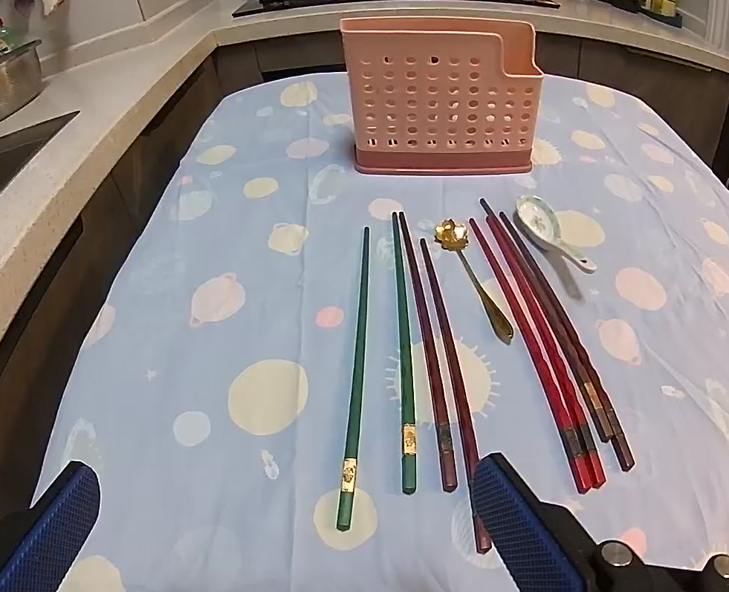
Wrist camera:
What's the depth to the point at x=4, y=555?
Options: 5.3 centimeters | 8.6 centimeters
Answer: 5.3 centimeters
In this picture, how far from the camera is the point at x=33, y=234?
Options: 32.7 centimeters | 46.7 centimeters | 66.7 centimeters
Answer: 32.7 centimeters
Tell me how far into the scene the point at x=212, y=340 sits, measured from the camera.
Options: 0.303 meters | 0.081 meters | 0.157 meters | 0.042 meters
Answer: 0.303 meters
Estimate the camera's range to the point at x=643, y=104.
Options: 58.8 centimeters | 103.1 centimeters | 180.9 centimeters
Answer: 58.8 centimeters
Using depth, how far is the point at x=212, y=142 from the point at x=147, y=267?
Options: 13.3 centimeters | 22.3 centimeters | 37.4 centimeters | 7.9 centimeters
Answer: 22.3 centimeters
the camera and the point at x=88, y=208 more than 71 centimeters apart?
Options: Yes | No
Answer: No
